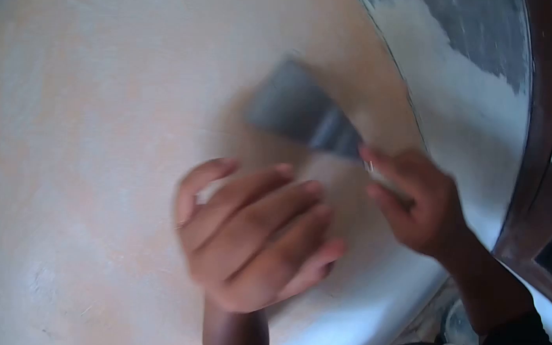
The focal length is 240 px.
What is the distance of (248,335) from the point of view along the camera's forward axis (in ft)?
0.794

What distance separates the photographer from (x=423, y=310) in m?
1.008

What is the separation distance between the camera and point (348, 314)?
0.489 meters

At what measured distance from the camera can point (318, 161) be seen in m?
0.279

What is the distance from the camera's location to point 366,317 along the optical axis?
0.563 m

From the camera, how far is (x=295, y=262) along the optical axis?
119mm

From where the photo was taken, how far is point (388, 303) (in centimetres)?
60.6

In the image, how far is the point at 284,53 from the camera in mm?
210
